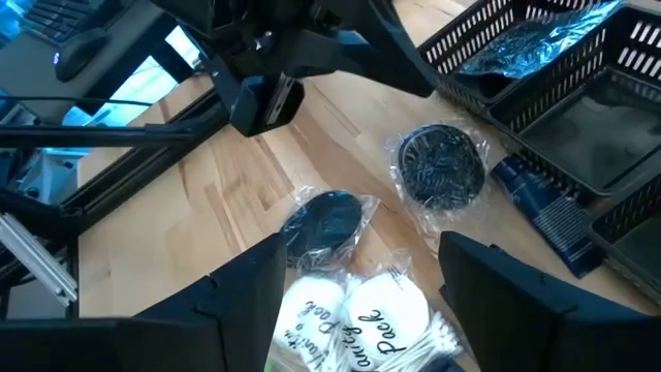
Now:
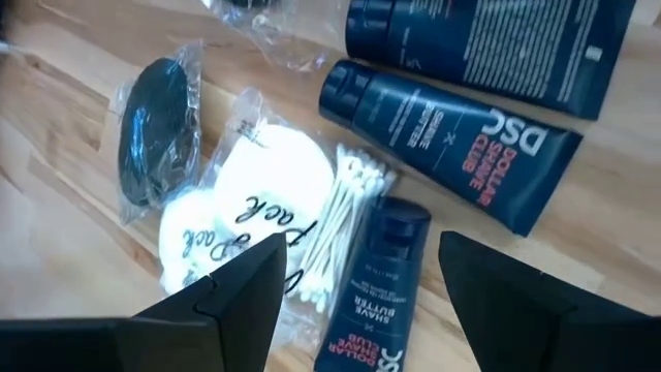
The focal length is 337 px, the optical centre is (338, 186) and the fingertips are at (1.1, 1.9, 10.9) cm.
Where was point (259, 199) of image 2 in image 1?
[381, 314]
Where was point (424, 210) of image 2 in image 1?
out of view
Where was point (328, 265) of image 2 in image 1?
out of view
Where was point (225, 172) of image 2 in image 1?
[364, 287]
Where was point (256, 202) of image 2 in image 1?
[378, 315]
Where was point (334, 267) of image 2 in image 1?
out of view
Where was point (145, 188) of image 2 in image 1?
[298, 259]
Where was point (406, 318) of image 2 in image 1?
out of view
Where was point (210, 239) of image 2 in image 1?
[325, 316]
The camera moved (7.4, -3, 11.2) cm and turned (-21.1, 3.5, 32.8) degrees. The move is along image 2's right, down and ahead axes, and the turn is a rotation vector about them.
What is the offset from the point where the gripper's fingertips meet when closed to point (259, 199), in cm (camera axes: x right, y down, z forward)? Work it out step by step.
Match in image 1: (381, 314)
Lens distortion: small
With the camera's turn undone = (381, 314) rotated by (21.1, -3.5, -32.8) degrees = (384, 155)
Parallax in x = 384 - 259 = 125 px
Pixels from centre = 384 - 338 = 46 px
Depth = (focal length * move right - pixels from centre * move ahead) / parallax = (337 * 7.4 - 46 * 11.2) / 125 = (2493.8 - 515.2) / 125 = 1978.6 / 125 = 15.8 cm
Right of the camera = (x - centre x) * depth / focal length = (259 - 338) * 15.8 / 337 = -3.7 cm
Down from the camera = (y - centre y) * depth / focal length = (199 - 186) * 15.8 / 337 = 0.6 cm
From the fingertips = (right, down, depth) - fingertips = (-3.7, 0.6, 15.8) - (1.1, 1.9, 10.9) = (-4.8, -1.3, 4.9) cm
Between the fingers? no
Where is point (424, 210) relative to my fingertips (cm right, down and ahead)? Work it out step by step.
Match in image 1: out of view, so can't triangulate
Depth by eye ≈ 14.6 cm
Right of the camera = (x - centre x) * depth / focal length = (424 - 338) * 14.6 / 337 = 3.7 cm
Down from the camera = (y - centre y) * depth / focal length = (210 - 186) * 14.6 / 337 = 1.0 cm
From the fingertips = (right, down, depth) - fingertips = (3.7, 1.0, 14.6) - (1.1, 1.9, 10.9) = (2.6, -0.9, 3.7) cm
Between the fingers? no
